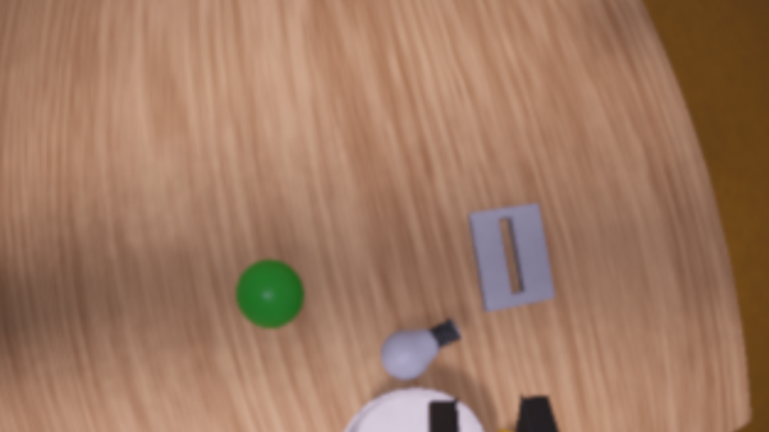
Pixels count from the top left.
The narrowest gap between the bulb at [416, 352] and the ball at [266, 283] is 54 millimeters.
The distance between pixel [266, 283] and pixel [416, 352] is 96 millimeters.
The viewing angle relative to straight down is 9 deg.
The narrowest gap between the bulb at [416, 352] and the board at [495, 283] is 23 millimeters.
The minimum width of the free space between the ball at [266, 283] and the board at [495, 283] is 112 millimeters.
